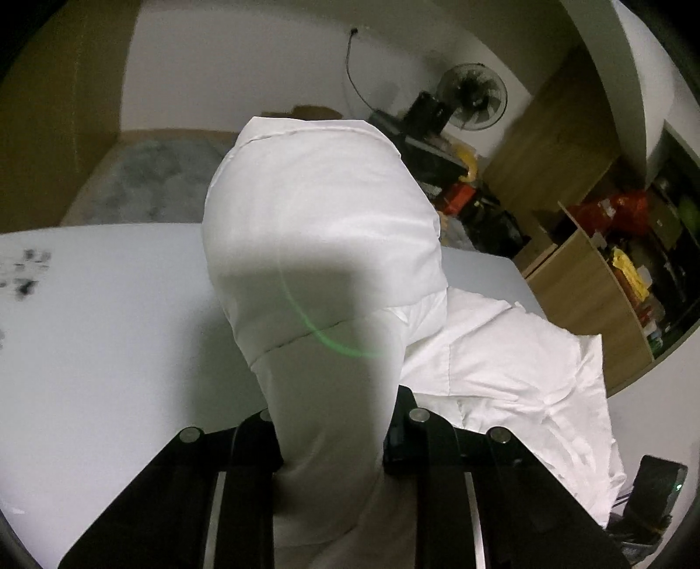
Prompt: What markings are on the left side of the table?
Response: There are dark, blotchy smudges on its pale surface.

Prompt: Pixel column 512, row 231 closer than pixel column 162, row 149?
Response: No.

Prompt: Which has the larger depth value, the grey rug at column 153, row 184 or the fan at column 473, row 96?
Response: Looks like the fan.

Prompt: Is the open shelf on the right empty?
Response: No, the shelf on the right is filled with assorted items, including red and yellow ones.

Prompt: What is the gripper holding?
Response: White padded fabric

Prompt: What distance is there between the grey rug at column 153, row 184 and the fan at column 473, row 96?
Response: It's about 161.7 centimeters.

